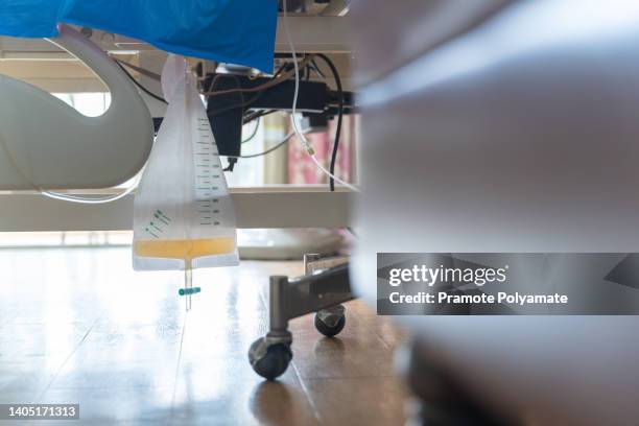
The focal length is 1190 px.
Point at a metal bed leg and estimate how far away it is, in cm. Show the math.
Pixel: (300, 304)
Edges: (255, 371), (342, 259)
Size in pixels = sqrt((342 - 255)^2 + (371 - 259)^2) = 142 px
Real size: about 18.1 cm
Distance = focal length * real size / size in pixels = 1190 * 18.1 / 142 = 151.7 cm
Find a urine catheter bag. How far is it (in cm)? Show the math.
Pixel: (183, 189)
Edges: (181, 57), (187, 306)
Size in pixels = sqrt((187 - 181)^2 + (306 - 57)^2) = 249 px
Real size: about 33.6 cm
Distance = focal length * real size / size in pixels = 1190 * 33.6 / 249 = 160.6 cm
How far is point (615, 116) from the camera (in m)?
1.290
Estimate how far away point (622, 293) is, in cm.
135.6
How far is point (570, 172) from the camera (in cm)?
138.3
